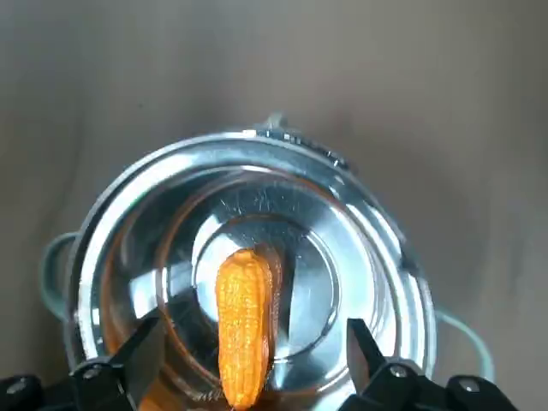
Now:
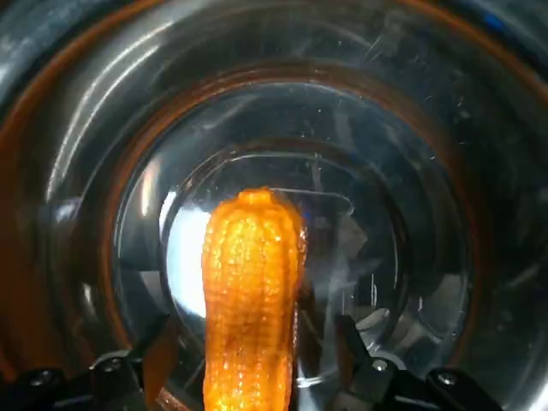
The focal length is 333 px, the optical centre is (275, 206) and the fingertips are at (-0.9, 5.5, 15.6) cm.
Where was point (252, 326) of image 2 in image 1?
[241, 325]
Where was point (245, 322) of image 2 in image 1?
[238, 323]
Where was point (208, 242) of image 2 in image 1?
[218, 280]
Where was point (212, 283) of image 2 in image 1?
[220, 302]
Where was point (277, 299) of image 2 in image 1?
[254, 310]
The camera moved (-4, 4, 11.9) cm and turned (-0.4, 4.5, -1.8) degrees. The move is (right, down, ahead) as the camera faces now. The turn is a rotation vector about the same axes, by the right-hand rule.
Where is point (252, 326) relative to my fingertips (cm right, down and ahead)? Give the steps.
In image 1: (241, 325)
Lens distortion: small
Without the rotation = (241, 325) rotated by (0.4, -4.5, 1.8) degrees = (211, 322)
Disparity in x = 211 − 252 = -41 px
Pixels from centre = 211 − 275 = -64 px
Depth = (focal length × move right − pixels from centre × move ahead) ÷ disparity = (333 × (-4) − (-64) × 11.9) ÷ (-41) = (-1332 − (-761.6)) ÷ (-41) = -570.4 ÷ (-41) = 13.9 cm
Right of the camera = (x − centre x) × depth ÷ focal length = (252 − 275) × 13.9 ÷ 333 = -1.0 cm
Down from the camera = (y − centre y) × depth ÷ focal length = (326 − 206) × 13.9 ÷ 333 = 5.0 cm
Offset = (right, down, depth) − fingertips = (-1.0, 5.0, 13.9) − (-0.9, 5.5, 15.6) = (-0.1, -0.5, -1.7) cm
Would the fingertips close on that exact spot? yes
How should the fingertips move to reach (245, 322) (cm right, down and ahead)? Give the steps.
In image 1: (238, 323)
Lens distortion: small
Without the rotation = (238, 323) rotated by (0.4, -4.5, 1.8) degrees = (208, 320)
Disparity in x = 208 − 245 = -37 px
Pixels from centre = 208 − 275 = -67 px
Depth = (focal length × move right − pixels from centre × move ahead) ÷ disparity = (333 × (-4) − (-67) × 11.9) ÷ (-37) = (-1332 − (-797.3)) ÷ (-37) = -534.7 ÷ (-37) = 14.5 cm
Right of the camera = (x − centre x) × depth ÷ focal length = (245 − 275) × 14.5 ÷ 333 = -1.3 cm
Down from the camera = (y − centre y) × depth ÷ focal length = (322 − 206) × 14.5 ÷ 333 = 5.1 cm
Offset = (right, down, depth) − fingertips = (-1.3, 5.1, 14.5) − (-0.9, 5.5, 15.6) = (-0.4, -0.4, -1.1) cm
Would the fingertips close on that exact spot? yes
